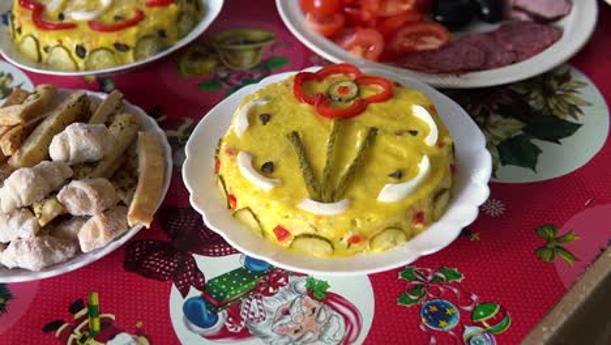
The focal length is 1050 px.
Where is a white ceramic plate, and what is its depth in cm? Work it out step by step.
Pixel: (353, 264)
Endpoints: (188, 188), (488, 191)
Size in the image = √((488 - 188)² + (191 - 188)²) = 300 px
Real size ≈ 23.8 cm
Distance = focal length · real size / size in the image = 1050 · 23.8 / 300 = 83.3 cm
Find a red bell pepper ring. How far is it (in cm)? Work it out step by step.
Pixel: (328, 105)
Endpoints: (293, 90), (392, 92)
Size in the image = √((392 - 293)² + (92 - 90)²) = 99 px
Real size ≈ 8.0 cm
Distance = focal length · real size / size in the image = 1050 · 8.0 / 99 = 84.8 cm
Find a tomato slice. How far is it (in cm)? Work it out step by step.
Pixel: (418, 38)
Endpoints: (388, 46), (448, 32)
Size in the image = √((448 - 388)² + (46 - 32)²) = 62 px
Real size ≈ 6.0 cm
Distance = focal length · real size / size in the image = 1050 · 6.0 / 62 = 101.6 cm
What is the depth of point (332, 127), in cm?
83.7
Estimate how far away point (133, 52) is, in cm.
97.7
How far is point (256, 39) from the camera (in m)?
1.054
